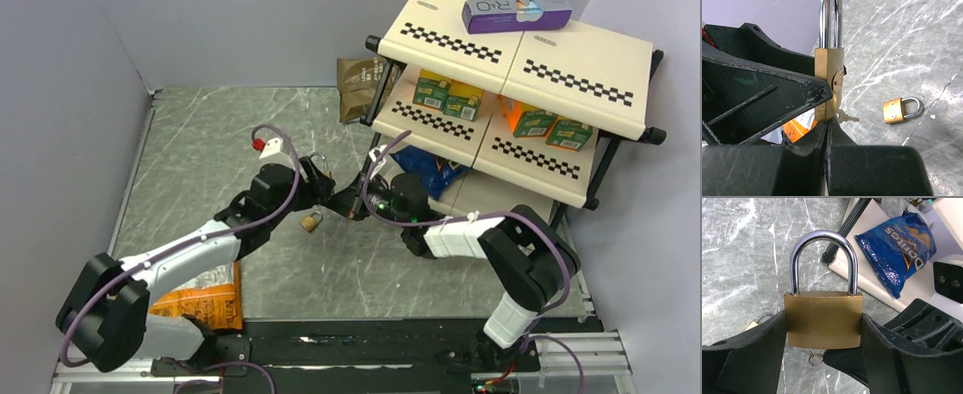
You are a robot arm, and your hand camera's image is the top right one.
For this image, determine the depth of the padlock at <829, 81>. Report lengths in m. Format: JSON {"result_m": 0.108}
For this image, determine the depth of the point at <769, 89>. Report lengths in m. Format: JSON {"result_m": 0.104}
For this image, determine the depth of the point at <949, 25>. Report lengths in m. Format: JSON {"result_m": 0.226}
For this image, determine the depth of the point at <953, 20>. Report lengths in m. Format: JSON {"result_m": 0.224}
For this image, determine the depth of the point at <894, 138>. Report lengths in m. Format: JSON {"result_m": 0.244}
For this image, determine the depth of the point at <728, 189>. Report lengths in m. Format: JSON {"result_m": 0.029}
